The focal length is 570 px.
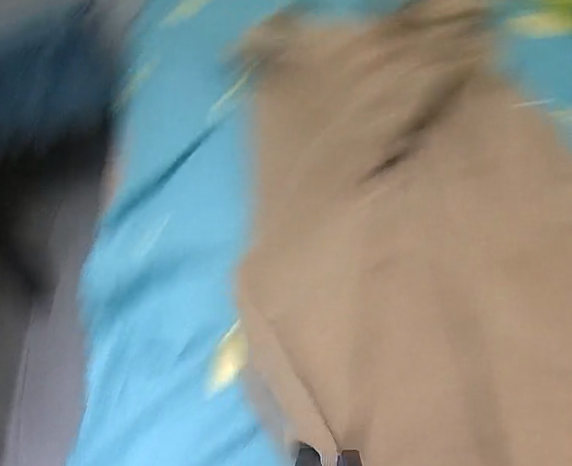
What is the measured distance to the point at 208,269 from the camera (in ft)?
1.25

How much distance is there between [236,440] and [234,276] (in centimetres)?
11.7

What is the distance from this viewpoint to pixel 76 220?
120.6 centimetres

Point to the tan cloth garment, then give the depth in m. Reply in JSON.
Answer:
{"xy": [476, 284], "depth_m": 0.318}

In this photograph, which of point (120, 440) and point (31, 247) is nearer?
point (120, 440)

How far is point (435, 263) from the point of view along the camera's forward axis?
1.101 ft

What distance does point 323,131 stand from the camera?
446mm

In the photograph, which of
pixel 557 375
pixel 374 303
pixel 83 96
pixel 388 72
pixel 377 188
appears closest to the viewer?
pixel 557 375

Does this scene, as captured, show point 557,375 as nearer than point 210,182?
Yes

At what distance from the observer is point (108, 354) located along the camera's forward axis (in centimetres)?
36.3

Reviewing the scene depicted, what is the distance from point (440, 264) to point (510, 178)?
91 millimetres

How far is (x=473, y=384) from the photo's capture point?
0.27 m

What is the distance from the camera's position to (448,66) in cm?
46.6

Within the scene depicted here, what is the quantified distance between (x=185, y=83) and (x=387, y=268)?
0.38 m

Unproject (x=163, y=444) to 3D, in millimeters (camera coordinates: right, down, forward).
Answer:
(-69, 113, 291)

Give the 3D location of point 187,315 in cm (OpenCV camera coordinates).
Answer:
(-6.3, 5.1, 35.7)

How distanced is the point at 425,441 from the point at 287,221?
0.593ft

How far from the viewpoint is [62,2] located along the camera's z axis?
97.5 centimetres
